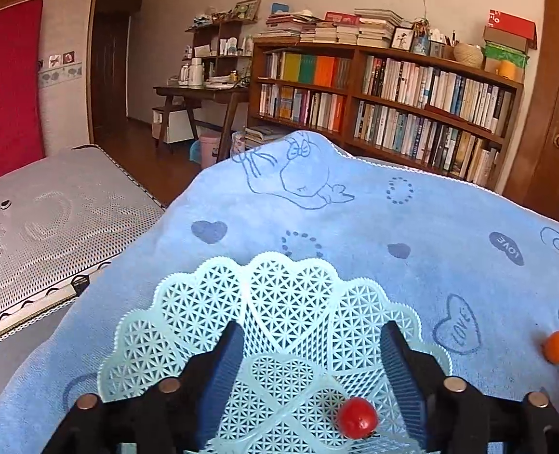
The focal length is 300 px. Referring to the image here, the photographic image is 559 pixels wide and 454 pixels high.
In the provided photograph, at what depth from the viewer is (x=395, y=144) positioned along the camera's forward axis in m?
1.40

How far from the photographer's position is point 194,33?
7.734 ft

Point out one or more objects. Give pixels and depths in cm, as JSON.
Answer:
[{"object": "tomato", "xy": [357, 417], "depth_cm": 15.5}]

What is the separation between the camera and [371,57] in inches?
52.09

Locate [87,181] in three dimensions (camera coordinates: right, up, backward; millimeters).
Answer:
(-1033, 261, -1344)

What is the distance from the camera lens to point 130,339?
0.510 ft

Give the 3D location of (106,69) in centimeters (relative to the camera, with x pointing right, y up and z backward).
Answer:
(-316.0, 286.4, -411.5)

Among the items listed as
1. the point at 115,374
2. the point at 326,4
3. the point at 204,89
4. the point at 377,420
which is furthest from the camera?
the point at 204,89

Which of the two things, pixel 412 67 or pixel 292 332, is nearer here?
pixel 292 332

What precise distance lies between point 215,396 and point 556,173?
161.3cm

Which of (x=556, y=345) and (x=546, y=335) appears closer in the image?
(x=556, y=345)

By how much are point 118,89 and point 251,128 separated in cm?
419.4

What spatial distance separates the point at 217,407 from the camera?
76 millimetres

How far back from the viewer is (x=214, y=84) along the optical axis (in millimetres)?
2038

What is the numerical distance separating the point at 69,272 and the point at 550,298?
116.2cm

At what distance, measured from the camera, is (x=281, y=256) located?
0.764 ft

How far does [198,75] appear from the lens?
2.23 metres

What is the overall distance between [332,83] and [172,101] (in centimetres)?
183.9
